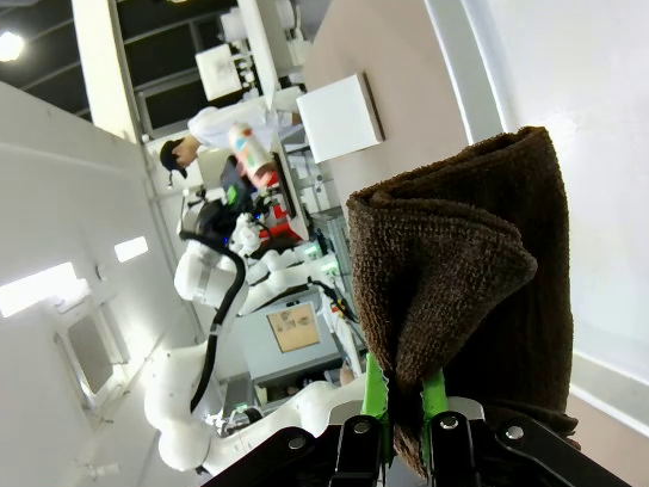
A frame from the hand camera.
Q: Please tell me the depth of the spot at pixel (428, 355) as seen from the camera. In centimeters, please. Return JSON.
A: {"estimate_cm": 11.7}
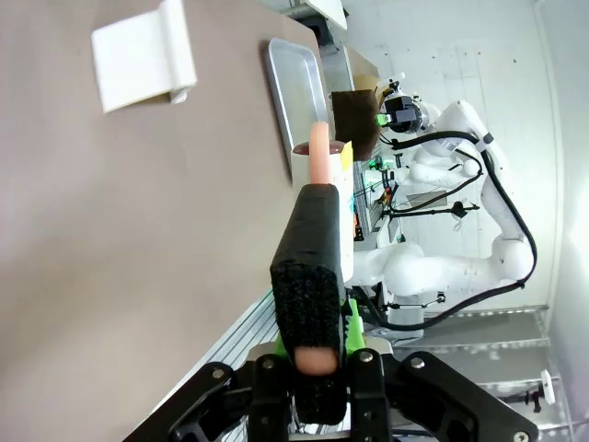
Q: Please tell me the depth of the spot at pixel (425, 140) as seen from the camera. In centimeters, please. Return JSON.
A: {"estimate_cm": 86.0}
